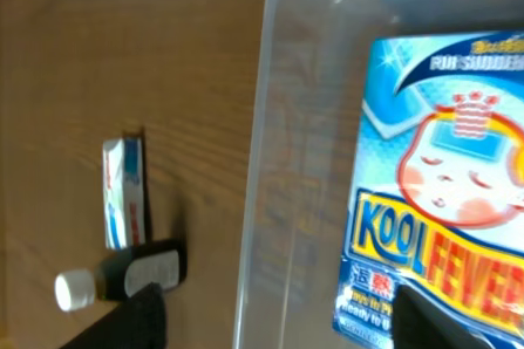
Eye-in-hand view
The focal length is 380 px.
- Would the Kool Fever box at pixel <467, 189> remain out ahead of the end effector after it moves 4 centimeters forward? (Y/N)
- Y
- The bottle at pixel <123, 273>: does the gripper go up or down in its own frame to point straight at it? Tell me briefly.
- The gripper should go down.
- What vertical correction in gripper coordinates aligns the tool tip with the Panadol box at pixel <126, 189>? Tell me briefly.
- Move 10.8 centimeters down.
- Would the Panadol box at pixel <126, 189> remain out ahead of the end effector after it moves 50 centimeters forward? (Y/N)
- N
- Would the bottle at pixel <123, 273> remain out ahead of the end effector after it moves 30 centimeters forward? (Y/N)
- N
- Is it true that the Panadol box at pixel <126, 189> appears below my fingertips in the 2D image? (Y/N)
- N.
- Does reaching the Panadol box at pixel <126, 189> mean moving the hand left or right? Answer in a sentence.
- The Panadol box at pixel <126, 189> lies to the gripper's left.
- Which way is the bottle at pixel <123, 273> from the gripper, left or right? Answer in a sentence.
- To reach the bottle at pixel <123, 273>, the hand has to go left.
